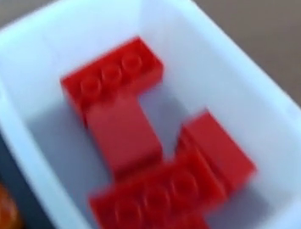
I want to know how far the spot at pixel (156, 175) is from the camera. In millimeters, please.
It's about 177 millimeters away.

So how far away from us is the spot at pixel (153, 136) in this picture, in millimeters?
Depth: 196 millimeters.

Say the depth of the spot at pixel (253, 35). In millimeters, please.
Estimated at 283 millimeters.

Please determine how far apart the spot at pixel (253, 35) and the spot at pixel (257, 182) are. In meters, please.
The distance is about 0.134 meters.

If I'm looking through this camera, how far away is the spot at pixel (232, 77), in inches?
6.9 inches.

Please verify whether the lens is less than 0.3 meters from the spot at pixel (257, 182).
yes

